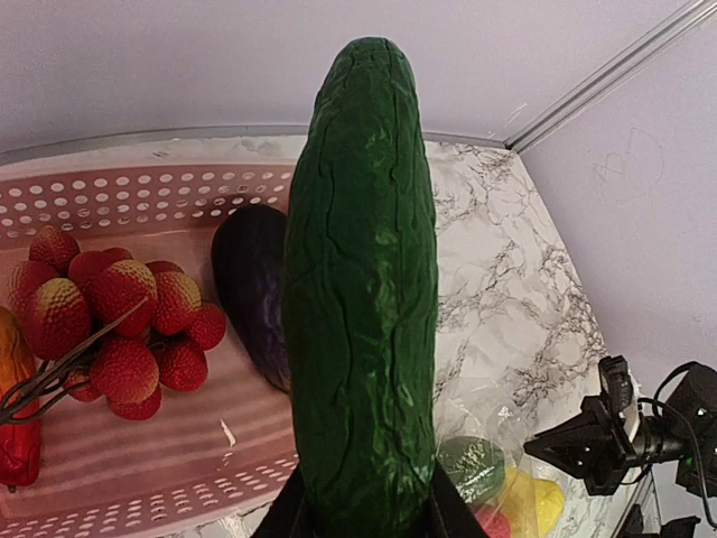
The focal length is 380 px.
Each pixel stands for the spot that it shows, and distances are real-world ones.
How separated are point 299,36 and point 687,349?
0.752 m

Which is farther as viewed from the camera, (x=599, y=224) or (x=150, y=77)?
(x=599, y=224)

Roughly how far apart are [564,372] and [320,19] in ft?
1.757

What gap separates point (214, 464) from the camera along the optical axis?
23.0 cm

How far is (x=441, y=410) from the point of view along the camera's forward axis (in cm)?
35.2

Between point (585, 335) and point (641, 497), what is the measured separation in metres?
0.375

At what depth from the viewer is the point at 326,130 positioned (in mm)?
76

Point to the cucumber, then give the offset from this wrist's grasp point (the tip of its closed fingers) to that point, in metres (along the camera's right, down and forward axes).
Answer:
[361,291], offset (-0.002, -0.050, -0.029)

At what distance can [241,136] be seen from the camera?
352 millimetres

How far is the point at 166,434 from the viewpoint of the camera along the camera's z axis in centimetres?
22.1

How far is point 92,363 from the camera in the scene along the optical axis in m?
0.165

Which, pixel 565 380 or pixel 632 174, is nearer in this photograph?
pixel 565 380

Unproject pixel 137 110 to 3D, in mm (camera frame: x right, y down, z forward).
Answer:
(-207, -150, 277)

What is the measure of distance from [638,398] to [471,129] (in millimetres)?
480

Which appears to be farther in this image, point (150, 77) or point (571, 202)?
point (571, 202)

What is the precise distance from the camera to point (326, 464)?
61 millimetres

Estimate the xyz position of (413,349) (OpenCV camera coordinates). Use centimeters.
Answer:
(0.8, 1.3, 6.5)

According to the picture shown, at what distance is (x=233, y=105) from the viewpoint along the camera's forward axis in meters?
0.336
